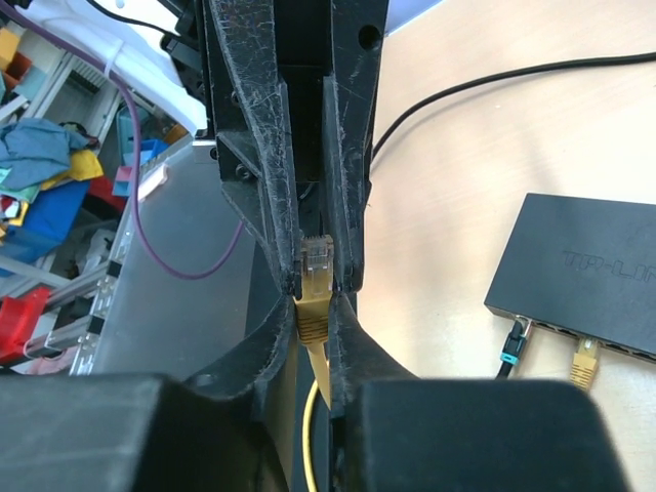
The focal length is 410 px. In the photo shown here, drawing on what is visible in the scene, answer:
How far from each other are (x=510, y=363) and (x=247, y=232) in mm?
401

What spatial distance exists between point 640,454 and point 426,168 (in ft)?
0.978

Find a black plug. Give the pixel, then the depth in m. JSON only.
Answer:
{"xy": [510, 349], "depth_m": 0.285}

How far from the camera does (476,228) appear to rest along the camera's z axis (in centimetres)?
36.7

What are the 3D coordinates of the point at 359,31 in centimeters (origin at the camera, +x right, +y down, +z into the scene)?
(0.9, -7.0, 12.9)

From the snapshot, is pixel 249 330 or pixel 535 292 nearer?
pixel 535 292

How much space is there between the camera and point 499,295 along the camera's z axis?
0.299 metres

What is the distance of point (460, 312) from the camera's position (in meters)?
0.340

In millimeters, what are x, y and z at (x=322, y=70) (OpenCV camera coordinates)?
(-3, -67, 151)

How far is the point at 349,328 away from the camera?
0.345ft

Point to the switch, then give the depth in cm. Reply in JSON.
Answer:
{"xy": [584, 256], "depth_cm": 27.7}

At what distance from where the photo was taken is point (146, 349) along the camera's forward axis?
620 millimetres

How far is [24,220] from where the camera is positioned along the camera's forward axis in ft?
5.690

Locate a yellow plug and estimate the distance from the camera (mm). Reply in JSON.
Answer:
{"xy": [316, 282], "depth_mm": 131}

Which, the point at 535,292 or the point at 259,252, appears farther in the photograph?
the point at 259,252

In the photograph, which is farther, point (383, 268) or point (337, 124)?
point (383, 268)

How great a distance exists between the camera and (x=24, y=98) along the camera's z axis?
209.7cm

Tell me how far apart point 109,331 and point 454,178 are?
0.649m

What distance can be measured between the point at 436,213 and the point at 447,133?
0.101m

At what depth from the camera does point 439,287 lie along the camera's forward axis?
362mm
